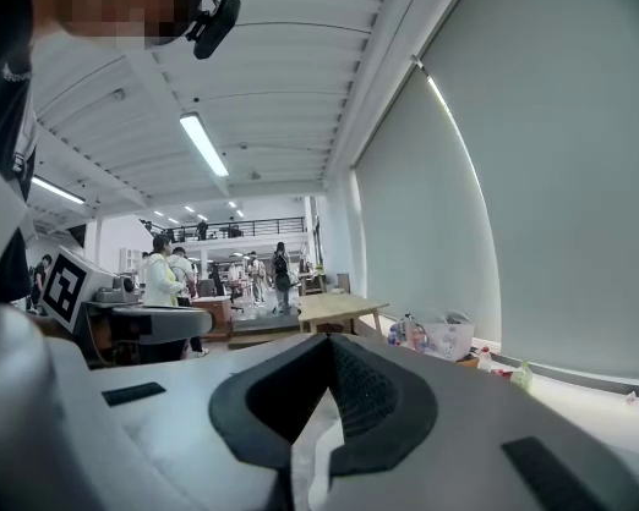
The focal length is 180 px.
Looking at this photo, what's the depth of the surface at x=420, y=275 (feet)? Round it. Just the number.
5
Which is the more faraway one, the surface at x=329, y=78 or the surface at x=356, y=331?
surface at x=356, y=331
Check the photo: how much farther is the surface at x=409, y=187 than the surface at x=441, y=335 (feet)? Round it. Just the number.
1
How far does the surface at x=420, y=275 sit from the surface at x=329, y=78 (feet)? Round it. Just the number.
7
